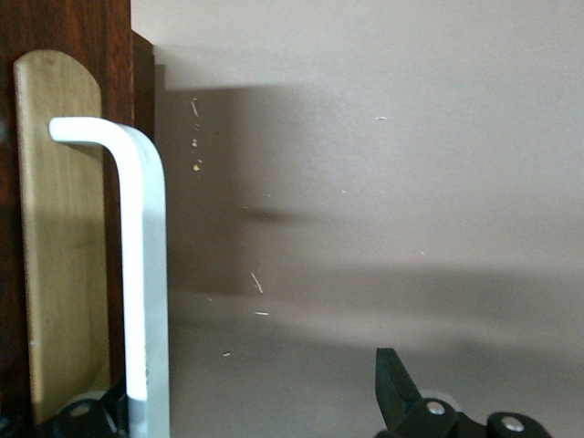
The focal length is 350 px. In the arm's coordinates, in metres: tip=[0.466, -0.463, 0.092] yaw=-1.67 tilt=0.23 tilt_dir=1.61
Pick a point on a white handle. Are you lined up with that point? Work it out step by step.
White handle: pixel (137, 157)
Where the gripper would land: (312, 290)
Error right in the picture: about -0.024 m
Error up in the picture: about 0.089 m
Picture right, in the arm's axes = (cos(yaw), sin(yaw)) = (cos(-1.67), sin(-1.67)) = (-0.099, -0.995)
Picture up, in the arm's axes = (-sin(yaw), cos(yaw)) = (0.995, -0.099)
Move = error right * picture right + error up * picture up = -0.024 * (-0.099, -0.995) + 0.089 * (0.995, -0.099) = (0.091, 0.015) m
New position = tip + move = (0.466, -0.463) + (0.091, 0.015) = (0.557, -0.448) m
Length of the move = sqrt(0.091^2 + 0.015^2) = 0.092 m
Lined up (within 0.02 m)? 0.092 >= 0.02, so no
